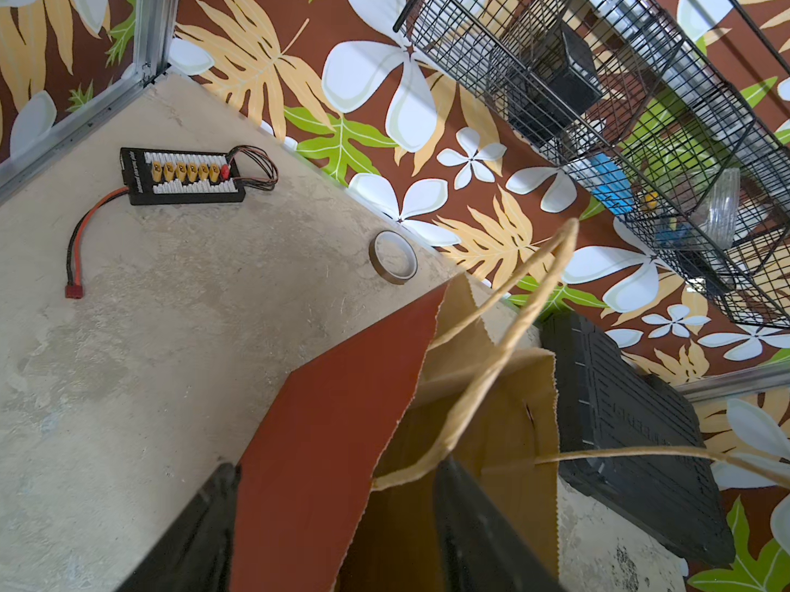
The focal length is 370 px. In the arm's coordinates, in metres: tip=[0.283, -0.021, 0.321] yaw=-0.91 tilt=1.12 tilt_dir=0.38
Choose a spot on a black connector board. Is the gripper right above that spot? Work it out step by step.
Black connector board: at (181, 176)
Going straight down, the gripper lands at: (168, 515)
Offset right in the picture ≈ -0.070 m (as if seen from straight overhead; perspective puts the point's pixel right of the landing spot)
Offset up in the picture ≈ 0.337 m
Picture right, in the arm's axes = (cos(yaw), sin(yaw)) = (cos(-0.91), sin(-0.91)) = (0.614, -0.790)
Picture up, in the arm's axes = (-sin(yaw), cos(yaw)) = (0.790, 0.614)
Move = offset right * picture right + offset up * picture up = -0.070 * (0.614, -0.790) + 0.337 * (0.790, 0.614) = (0.223, 0.262) m
Target = tip + move = (0.283, -0.021) + (0.223, 0.262) = (0.506, 0.241) m
Distance to move = sqrt(0.223^2 + 0.262^2) = 0.344 m
Lined up (within 0.02 m)? 0.344 >= 0.02, so no
